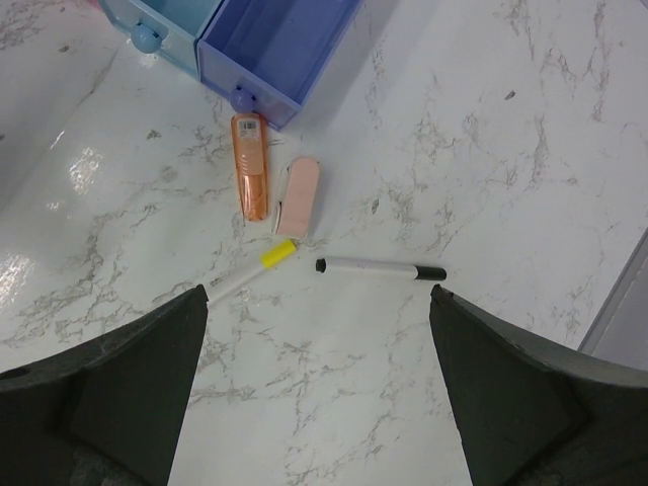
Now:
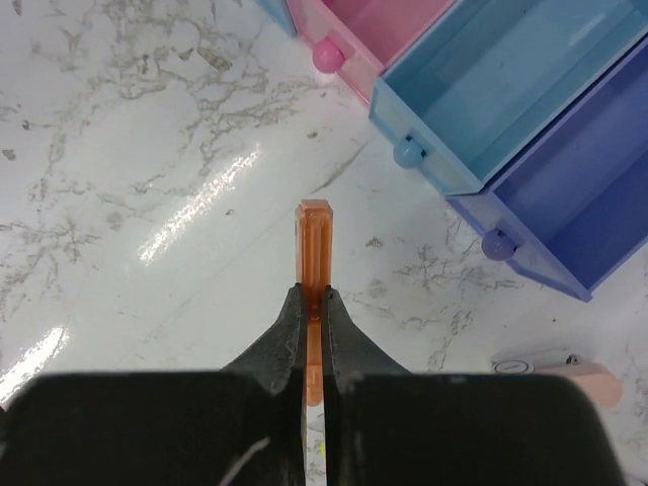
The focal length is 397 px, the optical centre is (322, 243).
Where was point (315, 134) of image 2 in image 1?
[66, 47]
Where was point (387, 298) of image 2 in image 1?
[180, 179]
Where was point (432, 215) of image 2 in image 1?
[196, 99]
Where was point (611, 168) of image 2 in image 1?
[320, 34]
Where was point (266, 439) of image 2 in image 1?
on the gripper
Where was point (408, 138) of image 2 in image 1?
[139, 24]
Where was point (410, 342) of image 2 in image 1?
[212, 212]
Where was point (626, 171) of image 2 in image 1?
[331, 34]
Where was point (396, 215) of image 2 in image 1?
[165, 106]
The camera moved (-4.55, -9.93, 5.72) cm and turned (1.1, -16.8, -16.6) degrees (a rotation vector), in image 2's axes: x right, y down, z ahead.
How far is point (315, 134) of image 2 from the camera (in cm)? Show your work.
Match in image 1: (66, 47)
Lens distortion: small
Without the rotation = (66, 47) rotated by (-1.1, 16.8, 16.6) degrees = (263, 35)
Shift in y = 35 - 134 = -99 px
Pixels from centre = 35 - 243 = -208 px
Depth = (focal length * move down - pixels from centre * move ahead) / shift = (397 * (-9.93) - (-208) * 5.72) / (-99) = (-3942.21 - (-1189.76)) / (-99) = -2752.45 / (-99) = 27.8 cm
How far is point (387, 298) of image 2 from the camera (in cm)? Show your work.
Match in image 1: (180, 179)
Lens distortion: small
Without the rotation = (180, 179) rotated by (-1.1, 16.8, 16.6) degrees = (322, 170)
Shift in y = 170 - 298 = -128 px
Pixels from centre = 170 - 243 = -73 px
Depth = (focal length * move down - pixels from centre * move ahead) / shift = (397 * (-9.93) - (-73) * 5.72) / (-128) = (-3942.21 - (-417.56)) / (-128) = -3524.65 / (-128) = 27.5 cm
